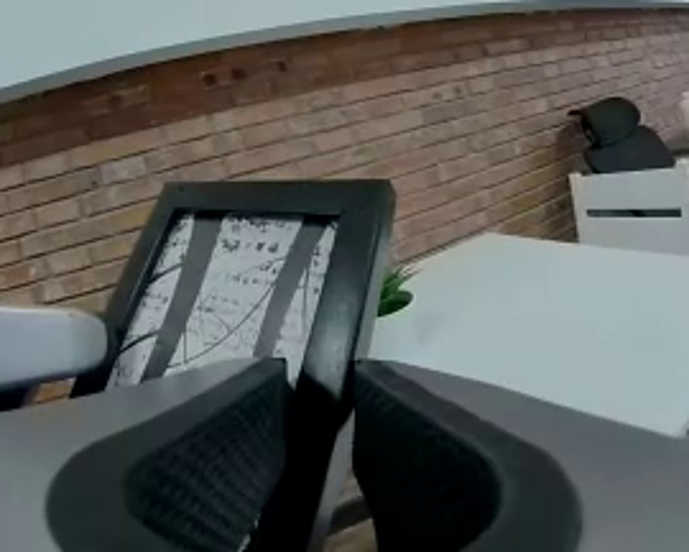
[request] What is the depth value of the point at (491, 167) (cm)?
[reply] ~117.4 cm
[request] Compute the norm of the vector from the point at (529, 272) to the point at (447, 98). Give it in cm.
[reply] ~61.1 cm
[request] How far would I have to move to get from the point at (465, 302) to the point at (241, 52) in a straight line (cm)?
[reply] ~81.5 cm
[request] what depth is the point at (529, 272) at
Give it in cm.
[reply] ~80.4 cm
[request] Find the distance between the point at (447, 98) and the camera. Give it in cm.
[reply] ~108.7 cm
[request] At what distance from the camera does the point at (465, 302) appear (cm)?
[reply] ~76.7 cm
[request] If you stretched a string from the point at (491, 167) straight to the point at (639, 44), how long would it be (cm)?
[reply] ~122.0 cm
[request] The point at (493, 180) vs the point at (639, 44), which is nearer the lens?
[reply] the point at (493, 180)
